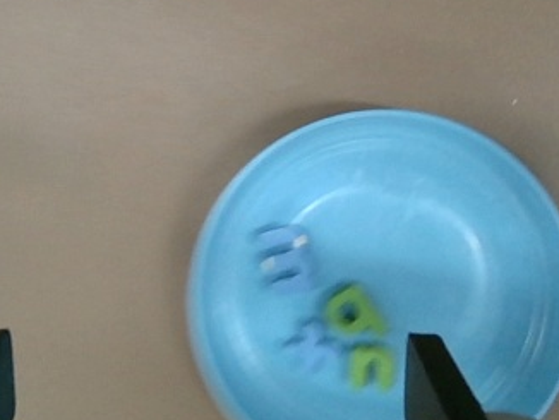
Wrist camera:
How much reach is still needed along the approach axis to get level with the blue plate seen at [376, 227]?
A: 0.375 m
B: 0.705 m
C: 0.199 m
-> C
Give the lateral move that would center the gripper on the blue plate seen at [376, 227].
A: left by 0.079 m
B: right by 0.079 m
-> B
